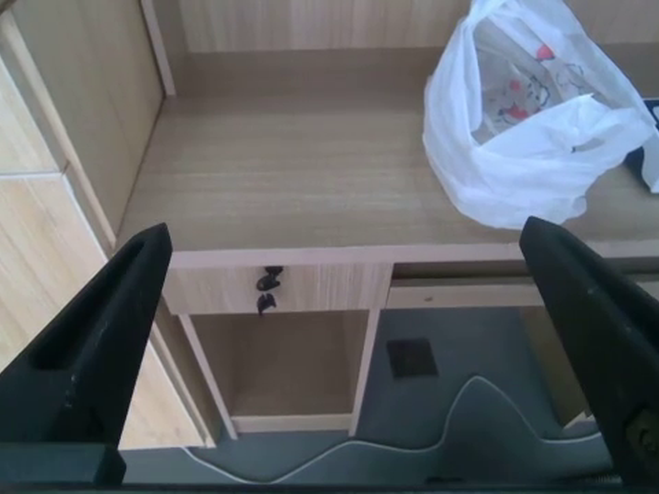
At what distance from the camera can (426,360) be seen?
1137 millimetres

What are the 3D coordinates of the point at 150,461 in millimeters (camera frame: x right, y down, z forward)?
(-398, 478, 967)

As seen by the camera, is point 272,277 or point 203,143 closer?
point 272,277

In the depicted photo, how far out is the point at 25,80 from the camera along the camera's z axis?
342 millimetres

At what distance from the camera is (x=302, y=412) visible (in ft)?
3.07

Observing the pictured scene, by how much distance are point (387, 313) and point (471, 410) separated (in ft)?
1.00

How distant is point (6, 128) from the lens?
359 mm

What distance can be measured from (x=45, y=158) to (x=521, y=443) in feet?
3.53

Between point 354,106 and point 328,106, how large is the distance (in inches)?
1.51

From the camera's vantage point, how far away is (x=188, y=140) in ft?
1.99

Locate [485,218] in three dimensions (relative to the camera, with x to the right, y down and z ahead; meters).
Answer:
(0.174, -0.030, 0.519)

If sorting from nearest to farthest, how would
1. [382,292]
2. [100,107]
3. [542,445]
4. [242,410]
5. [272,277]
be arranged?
[100,107]
[272,277]
[382,292]
[242,410]
[542,445]

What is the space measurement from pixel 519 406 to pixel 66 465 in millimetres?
1181

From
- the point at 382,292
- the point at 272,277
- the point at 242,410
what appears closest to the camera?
the point at 272,277

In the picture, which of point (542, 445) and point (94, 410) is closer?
point (94, 410)

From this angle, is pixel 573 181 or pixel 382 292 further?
pixel 382 292

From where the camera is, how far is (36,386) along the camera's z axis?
73 millimetres

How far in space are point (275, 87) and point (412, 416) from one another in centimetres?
78.6

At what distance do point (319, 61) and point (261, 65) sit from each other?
9.5 cm

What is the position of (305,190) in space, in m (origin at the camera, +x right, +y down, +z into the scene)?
(-0.030, -0.068, 0.554)

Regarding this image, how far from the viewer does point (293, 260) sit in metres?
0.50

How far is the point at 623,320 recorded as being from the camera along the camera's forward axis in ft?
0.30

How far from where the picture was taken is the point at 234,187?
0.55 m
